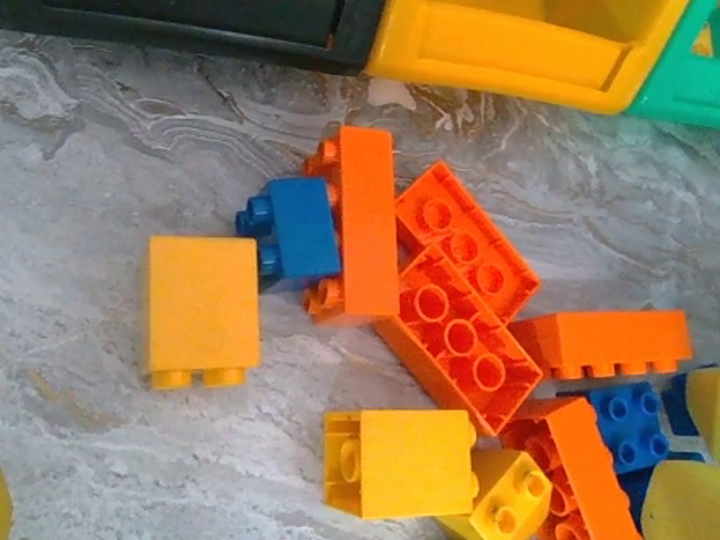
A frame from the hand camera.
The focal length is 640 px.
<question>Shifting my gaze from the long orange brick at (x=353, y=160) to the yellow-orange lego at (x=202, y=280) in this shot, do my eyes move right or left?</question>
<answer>left</answer>
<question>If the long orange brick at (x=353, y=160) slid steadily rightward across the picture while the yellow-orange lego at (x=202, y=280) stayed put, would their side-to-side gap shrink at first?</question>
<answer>no</answer>
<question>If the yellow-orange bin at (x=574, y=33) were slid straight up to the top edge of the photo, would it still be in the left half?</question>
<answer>no</answer>
